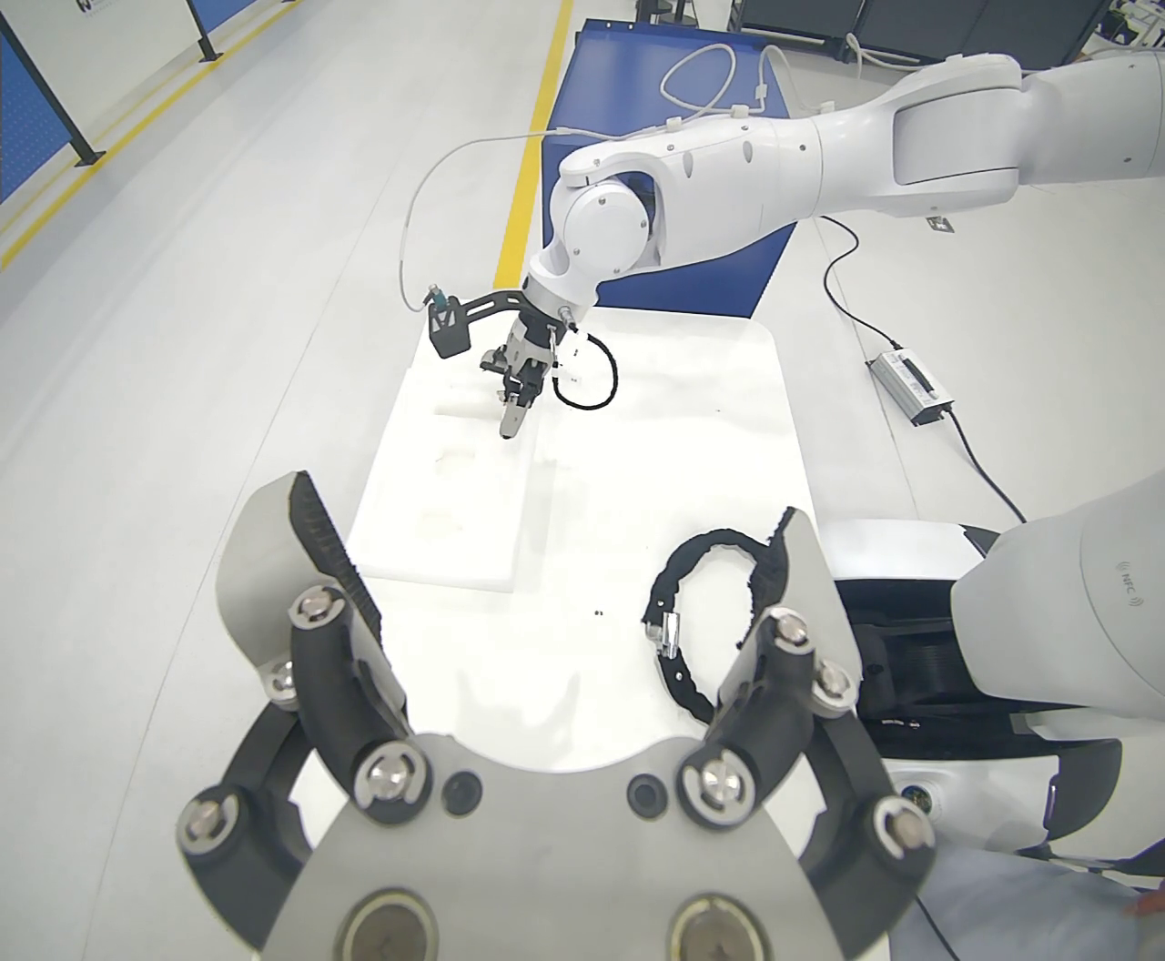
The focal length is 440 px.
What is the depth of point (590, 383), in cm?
68.5
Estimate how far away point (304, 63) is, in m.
2.745
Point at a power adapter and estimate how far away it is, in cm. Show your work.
Pixel: (899, 371)
Edge pixels: (885, 352), (938, 418)
Size in pixels = sqrt((938 - 885)^2 + (418 - 352)^2) = 85 px
Physical size ≈ 28.7 cm
Distance from the camera = focal length * physical size / size in pixels = 440 * 28.7 / 85 = 148.6 cm
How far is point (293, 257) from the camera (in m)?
1.754
